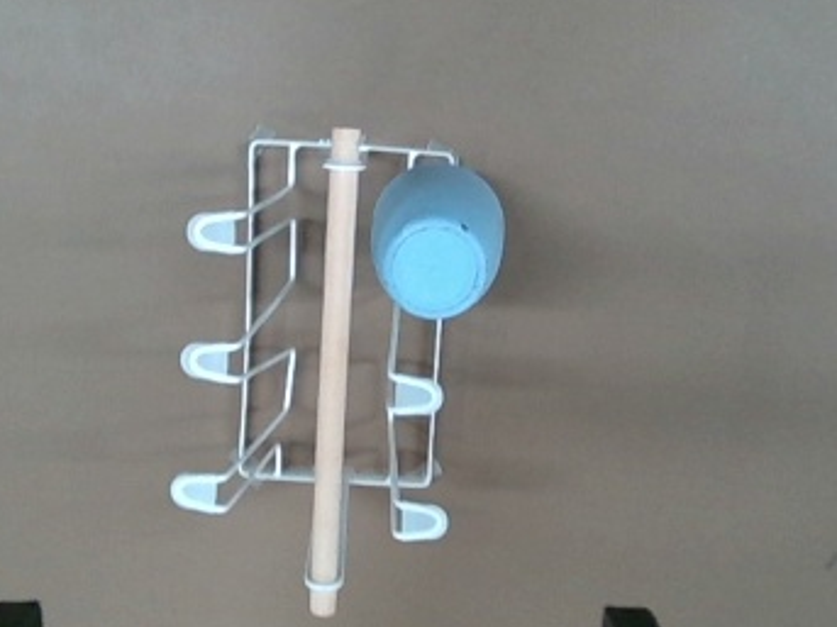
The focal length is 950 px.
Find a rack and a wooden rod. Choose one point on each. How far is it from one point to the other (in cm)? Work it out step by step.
Rack: pixel (213, 367), depth: about 49.1 cm
Wooden rod: pixel (342, 162), depth: about 44.7 cm
Difference across the image: about 12.1 cm
Depth difference = 49.1 - 44.7 = 4.4 cm
Total distance = sqrt(difference across the image^2 + depth difference^2) = sqrt(12.1^2 + 4.4^2) = 12.9 cm
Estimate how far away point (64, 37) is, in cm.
60.9
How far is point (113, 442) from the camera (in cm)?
66.2
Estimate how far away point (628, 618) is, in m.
0.151
